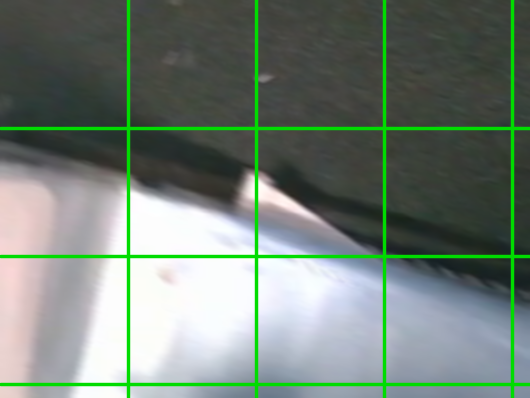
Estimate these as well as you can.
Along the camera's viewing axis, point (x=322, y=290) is 9 cm out.
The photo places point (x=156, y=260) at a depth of 10 cm.
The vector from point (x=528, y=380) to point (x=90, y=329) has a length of 5 cm.
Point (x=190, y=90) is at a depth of 11 cm.
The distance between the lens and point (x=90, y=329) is 10 cm.
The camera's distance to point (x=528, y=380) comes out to 9 cm.
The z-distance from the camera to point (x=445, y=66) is 10 cm.
